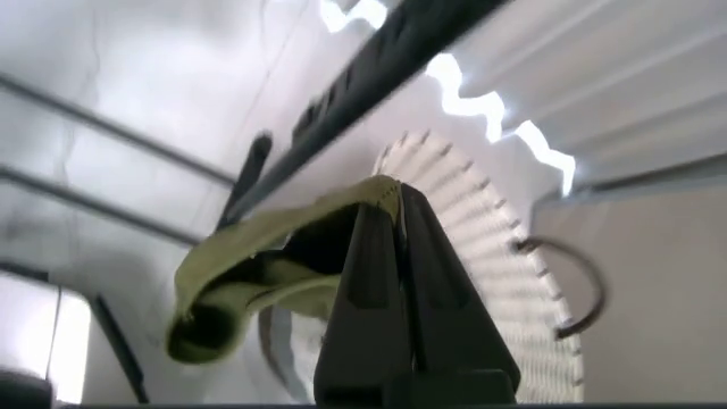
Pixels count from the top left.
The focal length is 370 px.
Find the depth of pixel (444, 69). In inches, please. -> Approximately 42.8 inches.
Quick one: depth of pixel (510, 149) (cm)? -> 119.9 centimeters or so.
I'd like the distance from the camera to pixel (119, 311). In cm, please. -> Looks like 65.4 centimeters.
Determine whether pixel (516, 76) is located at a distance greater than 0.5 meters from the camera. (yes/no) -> yes
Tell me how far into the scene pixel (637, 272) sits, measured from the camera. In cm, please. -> It's roughly 90.2 centimeters from the lens.
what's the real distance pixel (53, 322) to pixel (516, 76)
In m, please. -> roughly 1.092 meters
